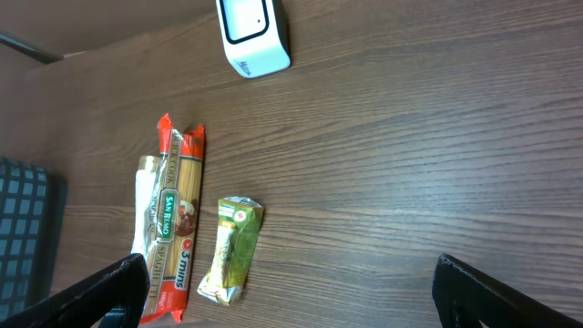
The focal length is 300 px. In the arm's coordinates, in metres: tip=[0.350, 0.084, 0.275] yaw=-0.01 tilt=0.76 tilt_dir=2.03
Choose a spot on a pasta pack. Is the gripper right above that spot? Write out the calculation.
Pasta pack: at (168, 174)
Spot straight below the gripper: (384, 244)
Gap right in the picture ≈ -0.300 m
Gap up in the picture ≈ 0.096 m
Picture right, in the arm's axes = (cos(yaw), sin(yaw)) = (cos(-0.01), sin(-0.01)) = (1.000, -0.010)
Picture up, in the arm's axes = (-sin(yaw), cos(yaw)) = (0.010, 1.000)
Move = gap right × picture right + gap up × picture up = -0.300 × (1.000, -0.010) + 0.096 × (0.010, 1.000) = (-0.299, 0.099) m
New position = tip + move = (0.350, 0.084) + (-0.299, 0.099) = (0.051, 0.183) m
Distance to move = √((-0.299)² + 0.099²) = 0.315 m
Lined up (within 0.02 m)? 0.315 ≥ 0.02, so no
